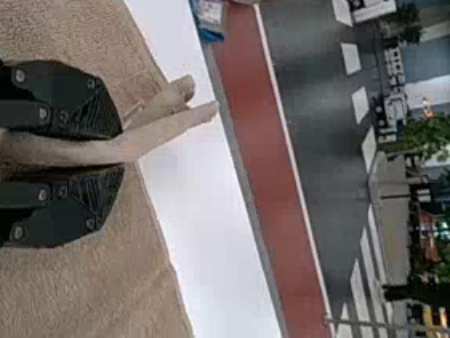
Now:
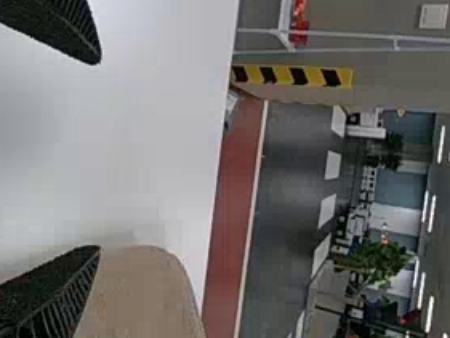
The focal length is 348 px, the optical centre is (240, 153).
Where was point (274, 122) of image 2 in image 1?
[275, 31]
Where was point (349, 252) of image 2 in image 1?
[397, 137]
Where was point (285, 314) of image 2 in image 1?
[353, 214]
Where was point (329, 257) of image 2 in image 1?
[378, 149]
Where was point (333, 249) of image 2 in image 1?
[380, 140]
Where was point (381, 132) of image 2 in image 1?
[391, 5]
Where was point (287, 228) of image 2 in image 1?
[326, 131]
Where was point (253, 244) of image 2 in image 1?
[298, 155]
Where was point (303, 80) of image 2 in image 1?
out of view
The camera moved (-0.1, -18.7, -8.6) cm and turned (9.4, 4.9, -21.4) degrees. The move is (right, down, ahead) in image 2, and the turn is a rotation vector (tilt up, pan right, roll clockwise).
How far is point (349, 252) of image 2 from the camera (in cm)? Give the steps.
Match in image 1: (397, 137)
Lens distortion: small
Without the rotation = (397, 137) rotated by (-9.4, -4.9, 21.4) degrees = (350, 245)
Parallax in y = 245 - 252 = -7 px, too small to triangulate
Depth by eye ≈ 857.3 cm
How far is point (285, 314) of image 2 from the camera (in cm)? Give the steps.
Match in image 1: (353, 214)
Lens distortion: small
Without the rotation = (353, 214) rotated by (-9.4, -4.9, 21.4) degrees = (285, 305)
Parallax in y = 305 - 314 = -9 px, too small to triangulate
Depth by eye ≈ 494.8 cm
